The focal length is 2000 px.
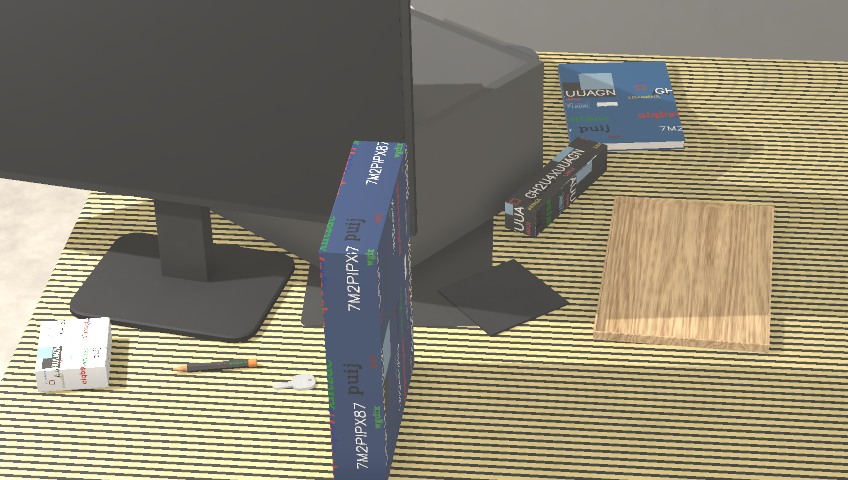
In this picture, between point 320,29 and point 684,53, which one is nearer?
point 320,29

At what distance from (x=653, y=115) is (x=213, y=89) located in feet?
2.210

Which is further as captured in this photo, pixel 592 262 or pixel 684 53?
pixel 684 53

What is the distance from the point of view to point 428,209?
7.393ft

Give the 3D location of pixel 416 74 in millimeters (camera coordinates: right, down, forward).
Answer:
(-9, -204, 2463)

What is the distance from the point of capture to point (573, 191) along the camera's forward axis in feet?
7.771

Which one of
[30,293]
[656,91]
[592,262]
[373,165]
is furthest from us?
[30,293]

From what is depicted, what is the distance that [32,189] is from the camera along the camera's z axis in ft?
13.219

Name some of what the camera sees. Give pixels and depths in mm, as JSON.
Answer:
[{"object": "tray", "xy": [687, 274], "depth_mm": 2241}, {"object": "pencil", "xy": [217, 365], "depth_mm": 2113}]

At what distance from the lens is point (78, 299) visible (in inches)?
87.26

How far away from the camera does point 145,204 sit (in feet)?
7.864

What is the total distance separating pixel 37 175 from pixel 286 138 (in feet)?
1.022

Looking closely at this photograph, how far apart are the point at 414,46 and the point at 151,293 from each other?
1.543ft

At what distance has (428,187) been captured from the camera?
7.342ft

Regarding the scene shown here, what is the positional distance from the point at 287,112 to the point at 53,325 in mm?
348

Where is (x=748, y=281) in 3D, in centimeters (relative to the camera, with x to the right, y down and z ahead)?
(36.2, 4.6, 222.7)

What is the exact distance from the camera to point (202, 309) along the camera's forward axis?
2.195 metres

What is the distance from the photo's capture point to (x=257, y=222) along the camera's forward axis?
2.322 metres
